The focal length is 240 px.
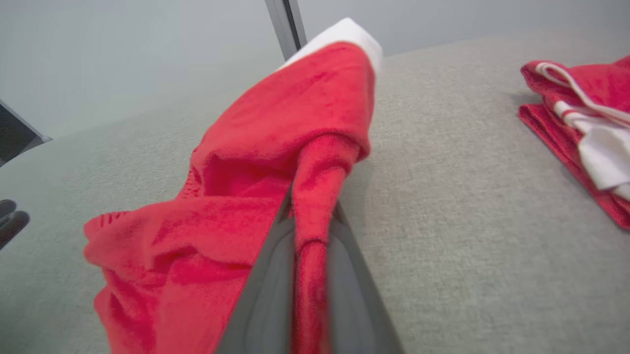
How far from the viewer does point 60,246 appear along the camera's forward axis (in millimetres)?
195

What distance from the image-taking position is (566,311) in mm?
94

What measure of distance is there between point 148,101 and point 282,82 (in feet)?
2.51

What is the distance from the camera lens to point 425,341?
10.0 cm

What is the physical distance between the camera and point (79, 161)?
307 mm

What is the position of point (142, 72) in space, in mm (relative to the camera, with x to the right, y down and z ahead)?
(-455, -274, 638)

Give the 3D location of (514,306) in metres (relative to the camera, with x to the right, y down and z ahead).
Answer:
(0.088, 0.057, 0.100)

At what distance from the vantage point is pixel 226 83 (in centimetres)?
64.6

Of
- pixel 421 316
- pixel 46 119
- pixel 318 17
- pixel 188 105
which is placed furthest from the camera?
pixel 46 119

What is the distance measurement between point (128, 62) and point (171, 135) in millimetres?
524

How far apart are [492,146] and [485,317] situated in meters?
0.11

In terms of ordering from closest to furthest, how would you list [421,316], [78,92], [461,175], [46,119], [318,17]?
[421,316], [461,175], [318,17], [78,92], [46,119]

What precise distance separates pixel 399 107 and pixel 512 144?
8.9cm

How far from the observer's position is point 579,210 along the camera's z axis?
0.12 metres

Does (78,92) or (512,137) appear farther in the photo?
(78,92)

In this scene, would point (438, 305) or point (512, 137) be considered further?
point (512, 137)

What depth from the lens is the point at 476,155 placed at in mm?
157

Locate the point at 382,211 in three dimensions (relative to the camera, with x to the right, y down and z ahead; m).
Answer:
(0.042, 0.022, 0.145)

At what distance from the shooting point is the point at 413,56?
290mm

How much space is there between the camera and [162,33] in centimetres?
56.6

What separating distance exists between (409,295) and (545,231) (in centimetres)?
7.6

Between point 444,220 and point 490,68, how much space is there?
18.9 centimetres

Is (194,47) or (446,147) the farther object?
(194,47)
